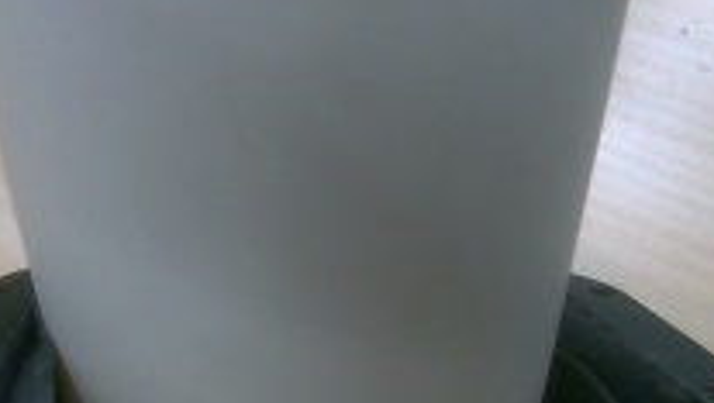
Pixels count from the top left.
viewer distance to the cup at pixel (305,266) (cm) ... 5.6
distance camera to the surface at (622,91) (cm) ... 22.6
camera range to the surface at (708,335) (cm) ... 16.7
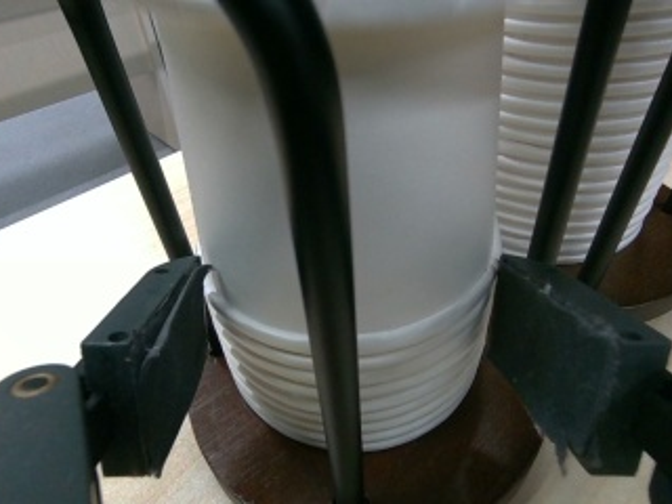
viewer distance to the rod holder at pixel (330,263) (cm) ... 4.3
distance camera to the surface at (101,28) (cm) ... 8.0
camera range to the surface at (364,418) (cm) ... 9.8
